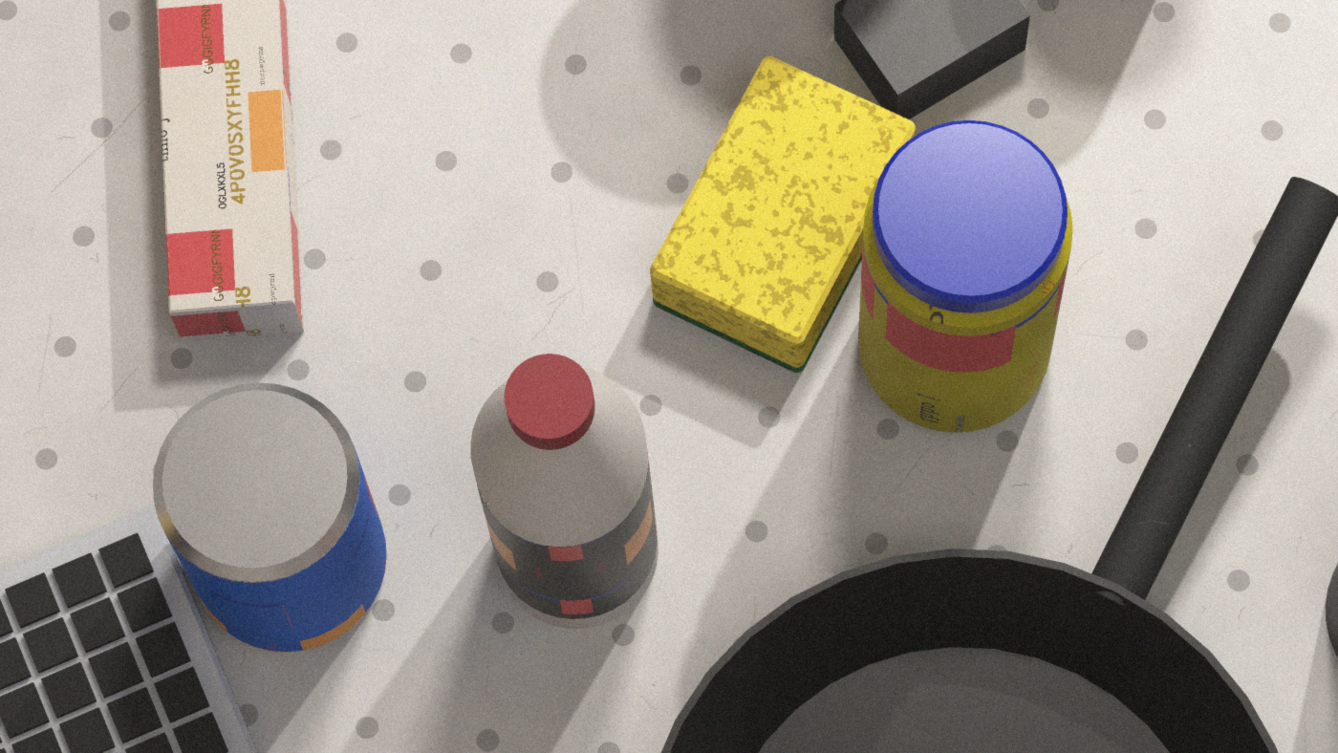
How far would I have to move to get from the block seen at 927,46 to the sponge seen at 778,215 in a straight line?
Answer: 9 cm
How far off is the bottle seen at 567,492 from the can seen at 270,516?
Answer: 12 cm
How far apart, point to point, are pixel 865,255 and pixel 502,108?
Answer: 21 cm
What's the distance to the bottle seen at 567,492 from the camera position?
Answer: 141 cm
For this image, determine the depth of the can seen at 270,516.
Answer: 146 cm
